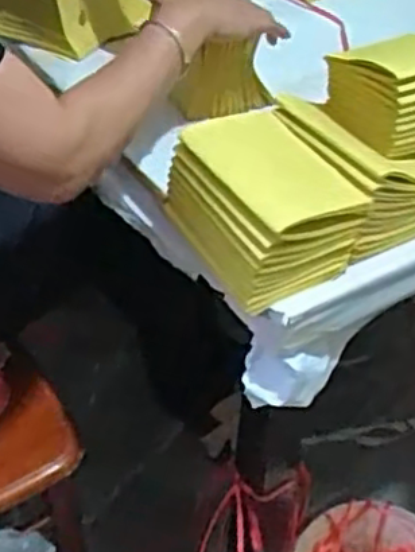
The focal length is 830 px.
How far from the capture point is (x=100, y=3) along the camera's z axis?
100.3 cm

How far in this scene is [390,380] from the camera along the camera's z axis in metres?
1.637

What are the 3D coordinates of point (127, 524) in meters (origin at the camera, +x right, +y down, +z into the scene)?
(-0.129, 0.401, 1.429)

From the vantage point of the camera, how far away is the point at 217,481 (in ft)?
4.756

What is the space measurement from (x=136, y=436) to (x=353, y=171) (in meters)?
1.039

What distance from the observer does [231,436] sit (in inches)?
48.32

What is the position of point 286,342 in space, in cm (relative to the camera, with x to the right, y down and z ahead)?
(7.2, 5.9, 77.0)

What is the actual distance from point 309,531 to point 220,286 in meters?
0.582

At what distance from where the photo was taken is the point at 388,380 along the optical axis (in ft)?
5.371

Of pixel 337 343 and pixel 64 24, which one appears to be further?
pixel 64 24

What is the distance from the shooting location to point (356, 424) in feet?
5.309

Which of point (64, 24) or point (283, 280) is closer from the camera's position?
point (283, 280)

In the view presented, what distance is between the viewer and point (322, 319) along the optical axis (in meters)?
0.780

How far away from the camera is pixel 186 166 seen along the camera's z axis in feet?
2.472

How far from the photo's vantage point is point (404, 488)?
1.550 metres

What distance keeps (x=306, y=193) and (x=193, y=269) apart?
0.538ft

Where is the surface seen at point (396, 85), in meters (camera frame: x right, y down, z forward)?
(0.173, -0.173, 0.735)

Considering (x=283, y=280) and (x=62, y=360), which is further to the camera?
(x=62, y=360)

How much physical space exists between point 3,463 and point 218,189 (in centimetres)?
55.8

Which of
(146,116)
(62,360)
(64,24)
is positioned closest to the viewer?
(146,116)

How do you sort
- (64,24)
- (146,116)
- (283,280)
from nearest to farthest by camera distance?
1. (283,280)
2. (146,116)
3. (64,24)

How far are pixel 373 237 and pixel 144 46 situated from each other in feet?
0.949

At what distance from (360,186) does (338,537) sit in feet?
2.279
